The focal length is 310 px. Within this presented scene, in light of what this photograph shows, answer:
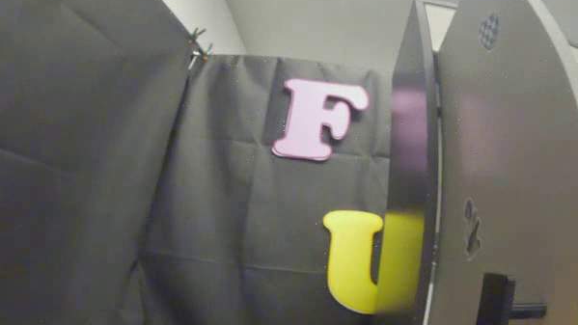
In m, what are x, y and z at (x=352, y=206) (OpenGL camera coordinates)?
(0.194, -0.151, -0.916)

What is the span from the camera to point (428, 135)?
388 mm

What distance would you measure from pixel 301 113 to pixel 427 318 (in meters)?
0.865

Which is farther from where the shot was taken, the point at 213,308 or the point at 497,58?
the point at 213,308

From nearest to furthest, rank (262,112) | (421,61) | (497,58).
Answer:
(497,58) → (421,61) → (262,112)

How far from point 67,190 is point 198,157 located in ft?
1.465

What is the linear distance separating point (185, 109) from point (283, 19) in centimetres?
192.4

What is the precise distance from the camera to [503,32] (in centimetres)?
21.1

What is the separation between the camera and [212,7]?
2.066 metres

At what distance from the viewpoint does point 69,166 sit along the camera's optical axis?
1.928 ft

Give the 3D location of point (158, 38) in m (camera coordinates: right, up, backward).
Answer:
(-0.450, 0.511, -0.934)

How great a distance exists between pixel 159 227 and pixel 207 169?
0.249m

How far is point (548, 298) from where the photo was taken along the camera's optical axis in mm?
118

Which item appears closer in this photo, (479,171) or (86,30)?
(479,171)

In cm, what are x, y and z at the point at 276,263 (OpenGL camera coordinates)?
(-3.8, -32.1, -82.4)

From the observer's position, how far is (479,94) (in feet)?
0.907

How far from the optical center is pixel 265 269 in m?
0.813

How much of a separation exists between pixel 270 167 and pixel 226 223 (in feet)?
0.791

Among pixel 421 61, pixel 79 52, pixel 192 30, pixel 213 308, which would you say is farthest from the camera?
pixel 192 30

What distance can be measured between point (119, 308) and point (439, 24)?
1014mm

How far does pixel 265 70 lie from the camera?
45.19 inches

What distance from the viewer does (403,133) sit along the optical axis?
549 mm

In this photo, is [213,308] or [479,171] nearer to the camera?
[479,171]
